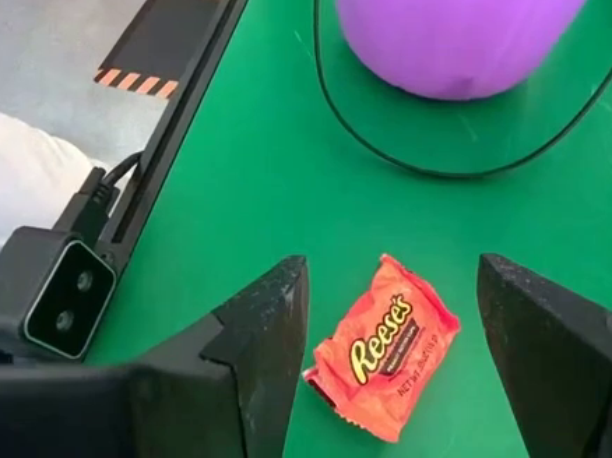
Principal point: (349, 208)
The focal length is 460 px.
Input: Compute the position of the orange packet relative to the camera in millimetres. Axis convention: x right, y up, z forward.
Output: (14, -69, 200)
